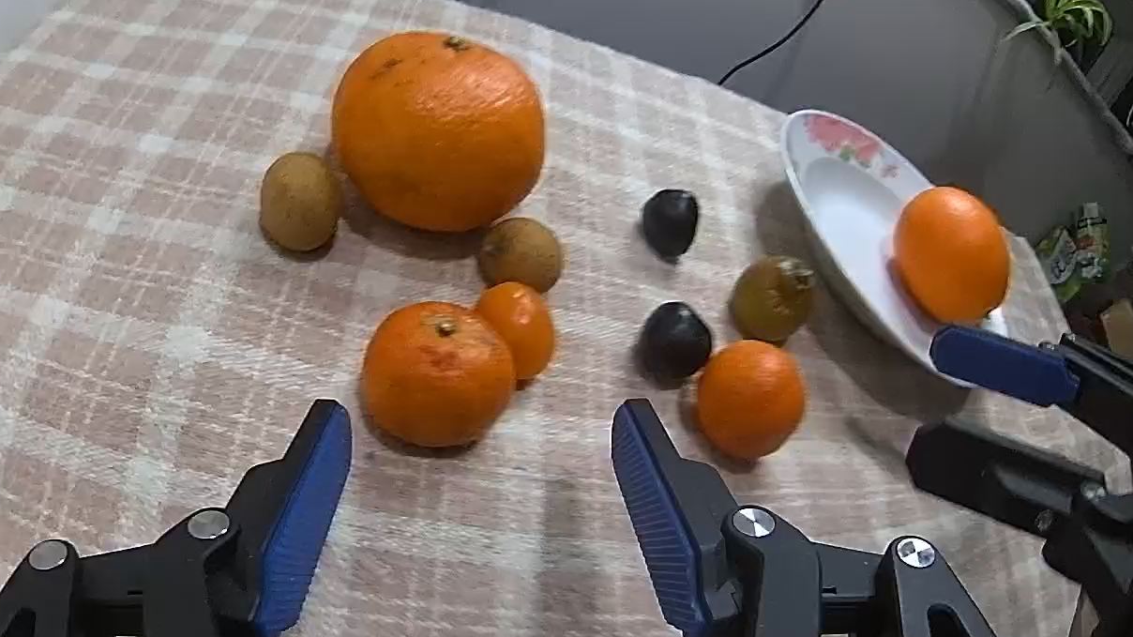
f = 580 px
gripper opening for the large orange seen at (435, 114) = 7 cm
